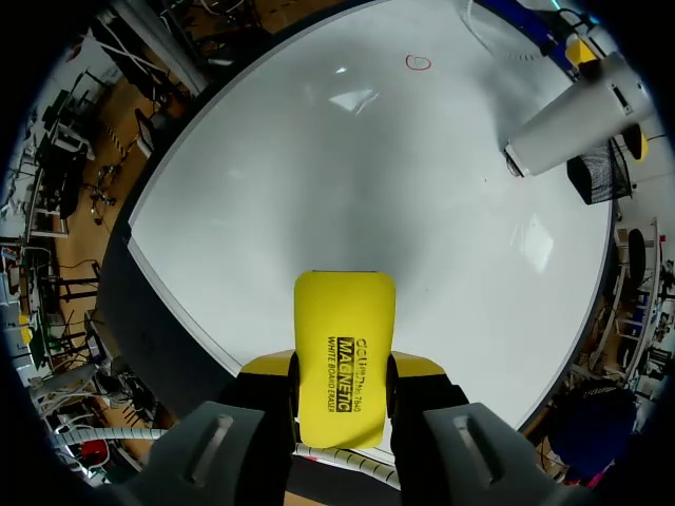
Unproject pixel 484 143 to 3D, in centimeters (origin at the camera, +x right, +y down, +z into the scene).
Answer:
(14.7, -11.8, 17.4)

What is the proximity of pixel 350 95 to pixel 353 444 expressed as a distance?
10.73 inches

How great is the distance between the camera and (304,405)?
3.48 inches

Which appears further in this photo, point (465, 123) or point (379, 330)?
point (465, 123)

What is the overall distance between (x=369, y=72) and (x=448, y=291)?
0.237 metres

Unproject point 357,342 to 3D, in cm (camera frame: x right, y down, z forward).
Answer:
(0.6, 3.7, 9.2)

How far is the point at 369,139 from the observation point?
17.5 cm

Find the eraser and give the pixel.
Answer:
(344, 326)

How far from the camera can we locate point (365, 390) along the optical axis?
0.294 ft

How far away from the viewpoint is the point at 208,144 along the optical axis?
17.8 centimetres

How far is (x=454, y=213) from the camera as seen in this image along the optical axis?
173 mm

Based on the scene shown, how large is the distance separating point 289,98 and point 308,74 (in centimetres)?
4.1

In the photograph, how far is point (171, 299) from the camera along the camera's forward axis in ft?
0.578

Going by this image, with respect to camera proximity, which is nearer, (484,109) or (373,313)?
(373,313)

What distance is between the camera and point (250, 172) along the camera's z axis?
0.176m

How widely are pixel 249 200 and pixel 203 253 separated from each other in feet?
0.217

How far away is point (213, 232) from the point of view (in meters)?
0.176
